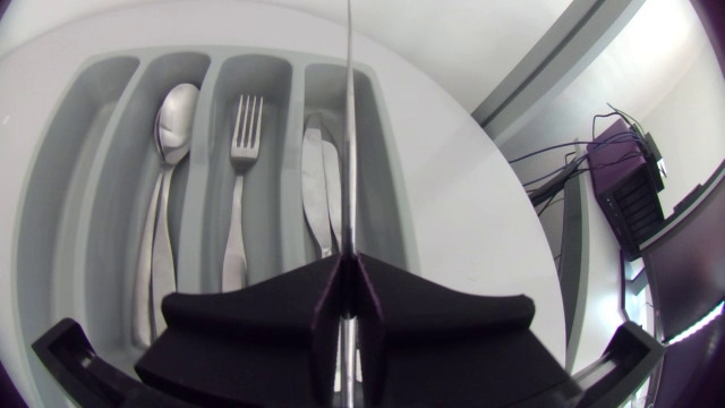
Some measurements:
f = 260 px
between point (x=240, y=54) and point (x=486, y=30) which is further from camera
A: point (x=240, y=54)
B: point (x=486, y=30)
B: point (x=486, y=30)
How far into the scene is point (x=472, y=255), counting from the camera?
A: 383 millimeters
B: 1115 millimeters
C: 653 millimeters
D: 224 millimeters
D: 224 millimeters
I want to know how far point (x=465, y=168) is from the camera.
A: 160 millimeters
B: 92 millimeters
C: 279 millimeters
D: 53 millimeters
C: 279 millimeters
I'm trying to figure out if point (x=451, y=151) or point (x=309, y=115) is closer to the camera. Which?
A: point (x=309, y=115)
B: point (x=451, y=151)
A: point (x=309, y=115)
